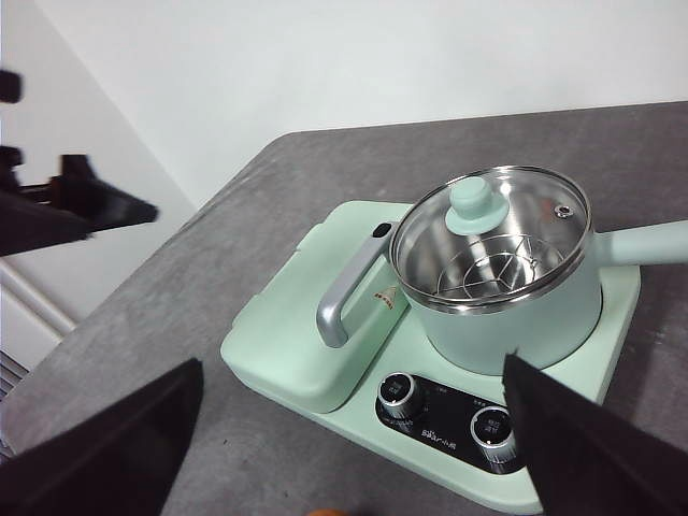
foreground pick, the spot at x=337, y=88 vs the spot at x=454, y=314 ... The spot at x=454, y=314
foreground pick, the spot at x=665, y=151 vs the spot at x=313, y=456 ... The spot at x=313, y=456
foreground pick, the spot at x=39, y=330 vs the spot at x=343, y=159 ... The spot at x=343, y=159
distance from the spot at x=454, y=314 to the spot at x=337, y=88 ... 71 centimetres
